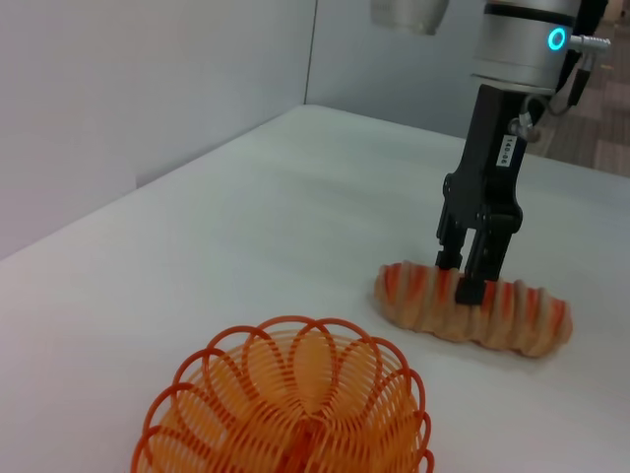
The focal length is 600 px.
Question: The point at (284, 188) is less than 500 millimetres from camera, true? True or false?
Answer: False

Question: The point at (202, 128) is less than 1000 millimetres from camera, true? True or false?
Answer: True

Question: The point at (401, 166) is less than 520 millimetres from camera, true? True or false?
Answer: False

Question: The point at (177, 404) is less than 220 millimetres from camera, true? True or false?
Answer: False

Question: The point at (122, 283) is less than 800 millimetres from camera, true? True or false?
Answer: True

